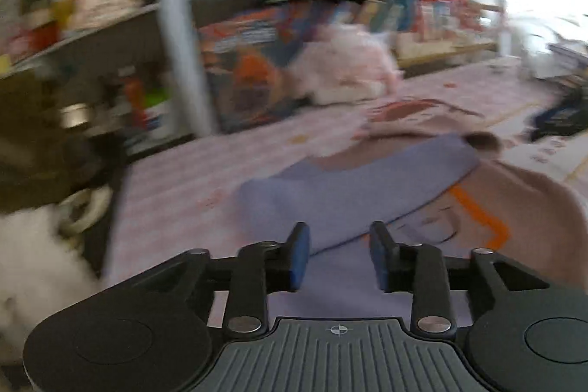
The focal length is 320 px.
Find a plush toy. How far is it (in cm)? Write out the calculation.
Pixel: (347, 66)
Edge pixels: (337, 25), (350, 101)
Apparent span = sqrt((350 - 337)^2 + (101 - 25)^2) = 77 px
Physical span ≈ 17.1 cm
Distance = focal length * physical span / apparent span = 320 * 17.1 / 77 = 71.1 cm
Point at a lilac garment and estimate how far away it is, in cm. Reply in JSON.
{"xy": [338, 203], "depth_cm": 39.7}
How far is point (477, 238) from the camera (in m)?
0.318
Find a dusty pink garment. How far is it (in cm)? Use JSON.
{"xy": [516, 211], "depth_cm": 33.7}
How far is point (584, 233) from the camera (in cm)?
25.6
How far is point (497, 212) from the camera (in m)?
0.344
